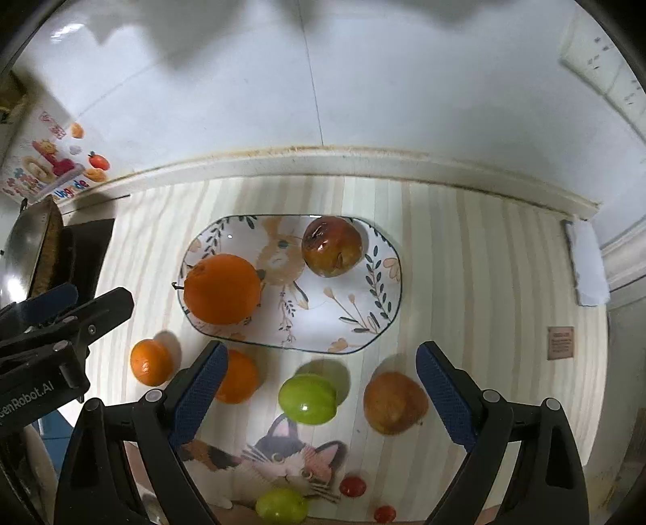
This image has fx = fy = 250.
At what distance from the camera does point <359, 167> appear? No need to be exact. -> That's 0.32 m.
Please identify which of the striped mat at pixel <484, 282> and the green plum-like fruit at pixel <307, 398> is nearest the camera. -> The green plum-like fruit sits closer.
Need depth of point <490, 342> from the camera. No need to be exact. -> That's 0.25 m.
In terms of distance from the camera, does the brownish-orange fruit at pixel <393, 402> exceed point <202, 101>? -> No.
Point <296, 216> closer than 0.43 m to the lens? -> Yes.
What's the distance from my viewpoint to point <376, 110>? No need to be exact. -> Estimated at 0.24 m.
